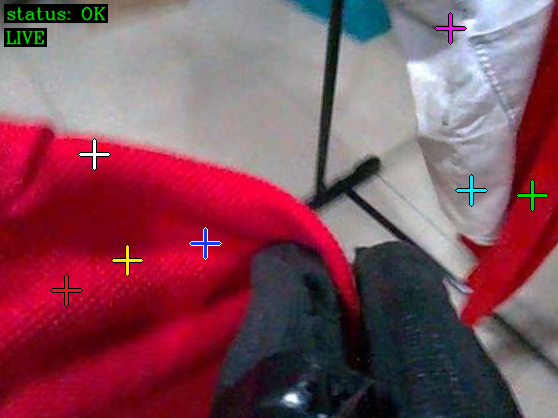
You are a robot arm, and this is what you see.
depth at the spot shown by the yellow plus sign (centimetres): 9.1
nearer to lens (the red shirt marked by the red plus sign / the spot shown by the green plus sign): red shirt marked by the red plus sign
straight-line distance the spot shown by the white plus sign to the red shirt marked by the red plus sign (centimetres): 2.4
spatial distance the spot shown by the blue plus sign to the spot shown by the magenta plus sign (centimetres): 44.6
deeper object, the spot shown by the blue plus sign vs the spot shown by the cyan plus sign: spot shown by the cyan plus sign
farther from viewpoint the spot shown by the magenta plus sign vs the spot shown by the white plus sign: spot shown by the magenta plus sign
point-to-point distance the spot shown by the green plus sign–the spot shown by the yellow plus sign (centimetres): 52.7
